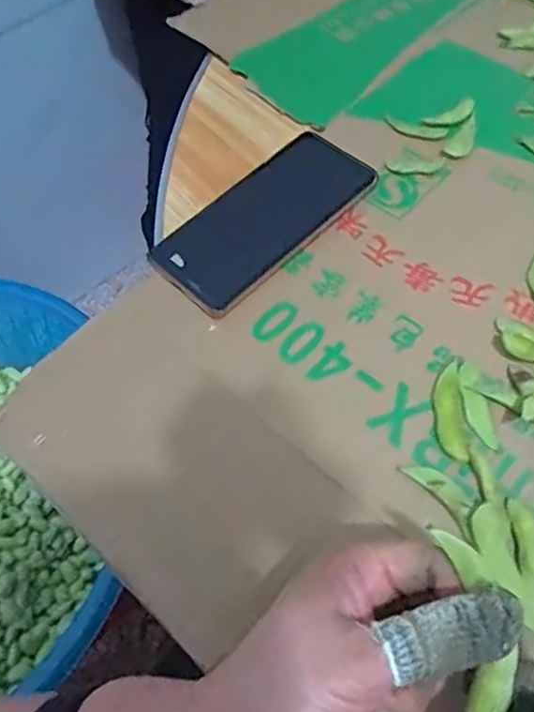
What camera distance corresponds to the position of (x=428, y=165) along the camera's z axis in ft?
1.54

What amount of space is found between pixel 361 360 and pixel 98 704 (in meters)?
0.23

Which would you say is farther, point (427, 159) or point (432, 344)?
point (427, 159)

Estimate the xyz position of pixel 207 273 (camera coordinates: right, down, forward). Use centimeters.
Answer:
(-4.0, -5.5, 42.2)

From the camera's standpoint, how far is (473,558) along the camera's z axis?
0.870ft

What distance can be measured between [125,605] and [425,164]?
1.273 ft

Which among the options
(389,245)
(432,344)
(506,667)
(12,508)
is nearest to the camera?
(506,667)

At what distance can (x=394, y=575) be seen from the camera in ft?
0.90

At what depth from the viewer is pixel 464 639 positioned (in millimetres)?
242

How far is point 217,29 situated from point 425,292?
0.38 meters

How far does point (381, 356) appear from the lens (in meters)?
0.40

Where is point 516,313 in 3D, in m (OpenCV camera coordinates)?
(0.159, -0.027, 0.407)

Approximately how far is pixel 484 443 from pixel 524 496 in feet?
0.11

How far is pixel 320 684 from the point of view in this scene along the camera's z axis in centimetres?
24.1

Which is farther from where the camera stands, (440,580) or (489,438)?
(489,438)

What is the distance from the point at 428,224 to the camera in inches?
17.54

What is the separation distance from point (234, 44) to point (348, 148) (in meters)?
0.24

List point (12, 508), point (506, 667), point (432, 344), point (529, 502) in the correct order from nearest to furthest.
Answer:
point (506, 667) → point (529, 502) → point (432, 344) → point (12, 508)

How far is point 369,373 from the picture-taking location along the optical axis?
39.3cm

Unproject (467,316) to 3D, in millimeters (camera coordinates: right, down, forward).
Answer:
(128, -25, 408)

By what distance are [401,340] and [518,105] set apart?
0.24 m

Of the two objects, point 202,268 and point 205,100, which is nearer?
point 202,268

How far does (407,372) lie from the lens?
15.35 inches
